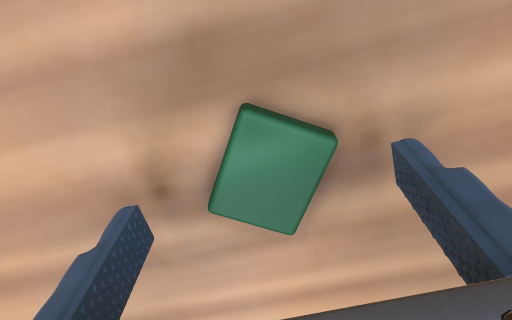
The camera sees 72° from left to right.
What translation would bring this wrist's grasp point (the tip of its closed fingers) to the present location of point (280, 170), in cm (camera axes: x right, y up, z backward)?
(0.7, 1.0, -0.1)

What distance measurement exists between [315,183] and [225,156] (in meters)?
0.042

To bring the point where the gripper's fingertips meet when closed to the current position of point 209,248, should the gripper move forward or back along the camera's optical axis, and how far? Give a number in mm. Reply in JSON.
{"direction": "forward", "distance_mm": 38}

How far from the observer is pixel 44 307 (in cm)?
10.9

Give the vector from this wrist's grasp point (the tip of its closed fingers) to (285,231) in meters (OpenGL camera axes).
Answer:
(0.011, -0.020, -0.016)

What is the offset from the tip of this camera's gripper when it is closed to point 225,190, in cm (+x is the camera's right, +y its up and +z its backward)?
(-1.7, 0.1, -0.6)

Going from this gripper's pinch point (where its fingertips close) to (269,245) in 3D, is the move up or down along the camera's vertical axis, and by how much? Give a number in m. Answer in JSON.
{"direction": "down", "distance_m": 0.031}

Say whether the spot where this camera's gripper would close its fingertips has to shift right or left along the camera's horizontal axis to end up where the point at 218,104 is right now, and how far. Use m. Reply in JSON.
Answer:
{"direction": "left", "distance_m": 0.020}

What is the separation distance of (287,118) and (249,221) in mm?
52

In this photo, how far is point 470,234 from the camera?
8.8 cm

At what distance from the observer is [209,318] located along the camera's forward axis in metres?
0.215

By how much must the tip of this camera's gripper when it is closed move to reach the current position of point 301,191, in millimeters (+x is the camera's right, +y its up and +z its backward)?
(17, 0, -6)

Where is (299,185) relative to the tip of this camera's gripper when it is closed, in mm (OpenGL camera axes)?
(16, 3, -5)

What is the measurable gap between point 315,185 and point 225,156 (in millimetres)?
42

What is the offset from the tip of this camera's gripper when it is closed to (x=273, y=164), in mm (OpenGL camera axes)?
(4, 13, 0)

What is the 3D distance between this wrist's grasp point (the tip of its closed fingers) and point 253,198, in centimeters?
1.0

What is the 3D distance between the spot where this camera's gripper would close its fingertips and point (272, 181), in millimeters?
8

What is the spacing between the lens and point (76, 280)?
11.7cm

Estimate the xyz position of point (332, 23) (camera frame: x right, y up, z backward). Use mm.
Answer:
(31, 55, -141)

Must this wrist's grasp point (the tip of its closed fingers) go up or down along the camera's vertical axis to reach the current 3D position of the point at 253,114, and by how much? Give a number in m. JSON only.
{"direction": "up", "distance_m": 0.033}
